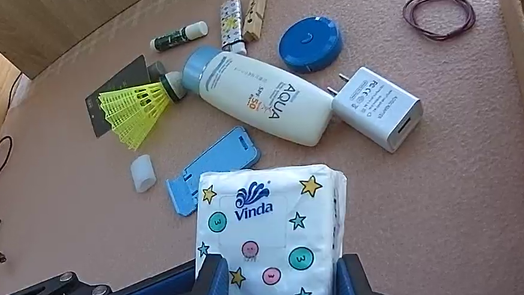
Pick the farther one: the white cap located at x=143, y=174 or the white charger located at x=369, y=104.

The white cap.

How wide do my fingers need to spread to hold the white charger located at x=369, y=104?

Around 50 millimetres, I'd say.

